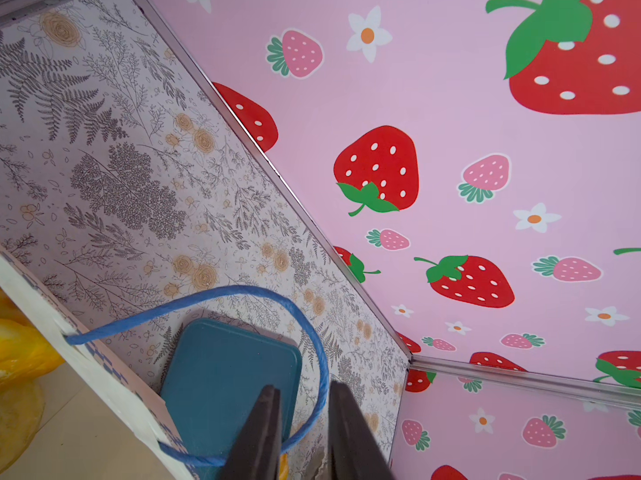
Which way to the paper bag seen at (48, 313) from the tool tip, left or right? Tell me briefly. Hmm, left.
